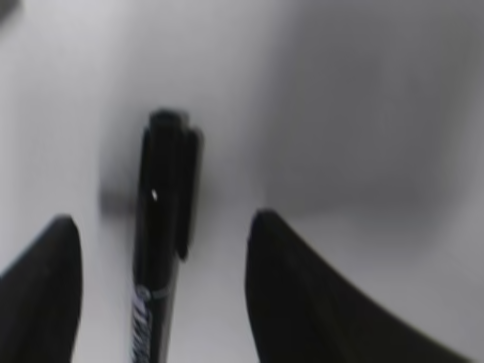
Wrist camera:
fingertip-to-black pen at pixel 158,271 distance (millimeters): 15
